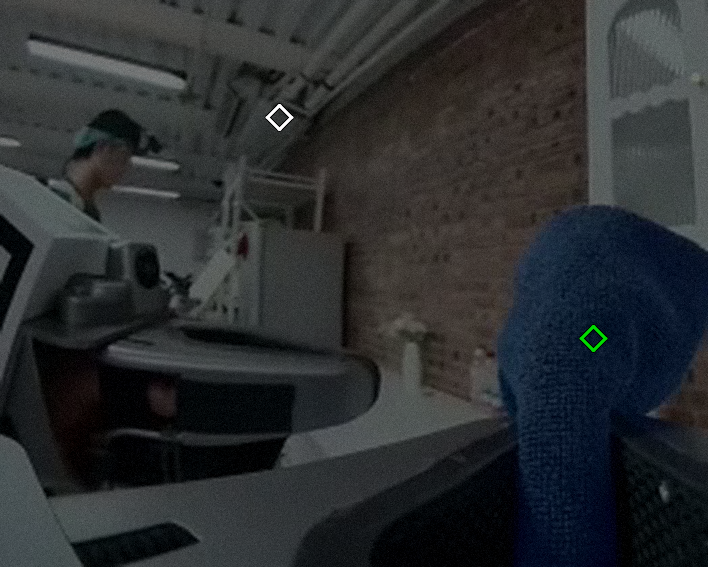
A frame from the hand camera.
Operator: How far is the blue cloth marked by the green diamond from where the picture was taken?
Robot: 87 mm
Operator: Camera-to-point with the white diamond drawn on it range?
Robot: 3714 mm
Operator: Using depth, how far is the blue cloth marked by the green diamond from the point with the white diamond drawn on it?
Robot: 3974 mm
